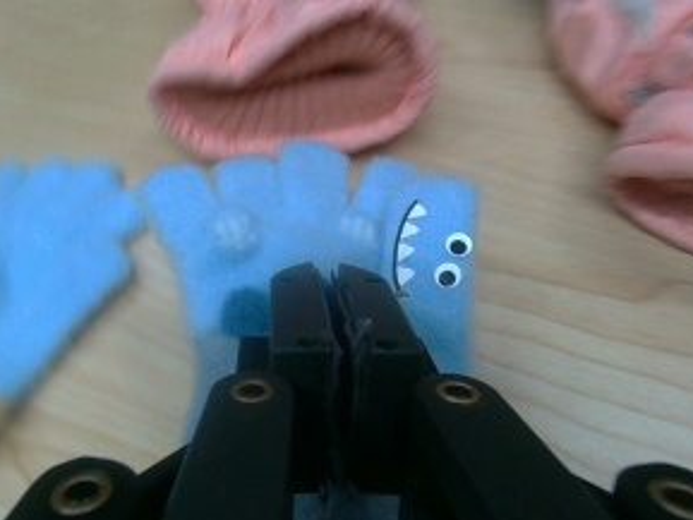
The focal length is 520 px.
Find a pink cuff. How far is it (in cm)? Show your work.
Position in the image: (286, 70)
Edge pixels: (152, 79), (435, 79)
Apparent span = 435 - 152 = 283 px
Real span: about 9.5 cm
Depth = focal length * real span / apparent span = 520 * 9.5 / 283 = 17.5 cm
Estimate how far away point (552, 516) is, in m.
0.049
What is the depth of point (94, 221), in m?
0.185
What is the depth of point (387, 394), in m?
0.073
